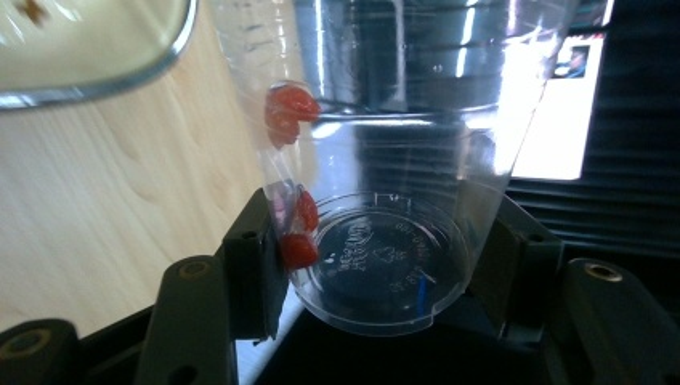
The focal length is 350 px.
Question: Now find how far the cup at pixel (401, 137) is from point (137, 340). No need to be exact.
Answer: 6 cm.

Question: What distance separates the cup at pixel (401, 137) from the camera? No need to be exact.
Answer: 6 cm.

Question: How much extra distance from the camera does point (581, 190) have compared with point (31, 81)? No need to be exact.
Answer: 125 cm.

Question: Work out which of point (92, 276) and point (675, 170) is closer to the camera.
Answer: Point (92, 276).

